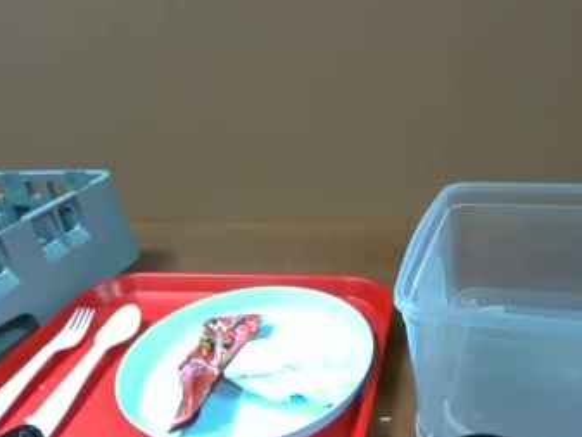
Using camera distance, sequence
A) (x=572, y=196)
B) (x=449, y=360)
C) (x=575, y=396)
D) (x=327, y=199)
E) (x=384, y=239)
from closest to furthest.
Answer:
1. (x=575, y=396)
2. (x=449, y=360)
3. (x=572, y=196)
4. (x=384, y=239)
5. (x=327, y=199)

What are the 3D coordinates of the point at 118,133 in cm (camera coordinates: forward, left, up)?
(69.3, 20.8, 10.1)

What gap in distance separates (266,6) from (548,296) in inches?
15.02

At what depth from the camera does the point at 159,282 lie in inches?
21.46

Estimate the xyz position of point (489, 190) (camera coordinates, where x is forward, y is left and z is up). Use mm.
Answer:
(401, -145, 20)

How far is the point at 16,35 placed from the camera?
684 millimetres

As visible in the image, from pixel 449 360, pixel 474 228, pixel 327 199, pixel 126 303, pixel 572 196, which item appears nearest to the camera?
pixel 449 360

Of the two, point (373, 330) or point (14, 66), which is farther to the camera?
point (14, 66)

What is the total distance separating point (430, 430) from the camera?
31.6 cm

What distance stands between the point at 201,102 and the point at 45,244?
227 mm

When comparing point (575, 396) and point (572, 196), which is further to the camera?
point (572, 196)

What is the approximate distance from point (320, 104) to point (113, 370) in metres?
0.33

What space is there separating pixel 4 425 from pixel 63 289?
0.535 feet

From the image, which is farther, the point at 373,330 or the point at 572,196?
the point at 373,330

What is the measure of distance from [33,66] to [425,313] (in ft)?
1.99

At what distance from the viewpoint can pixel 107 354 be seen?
0.45 metres

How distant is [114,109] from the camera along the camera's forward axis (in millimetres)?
681

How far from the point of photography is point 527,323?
9.89 inches

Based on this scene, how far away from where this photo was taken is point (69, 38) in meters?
0.66

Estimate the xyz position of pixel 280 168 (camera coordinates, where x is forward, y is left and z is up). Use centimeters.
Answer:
(63.9, 1.1, 5.6)

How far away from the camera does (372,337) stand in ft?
1.28

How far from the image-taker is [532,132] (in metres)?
0.53

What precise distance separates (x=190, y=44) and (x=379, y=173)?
0.802 feet
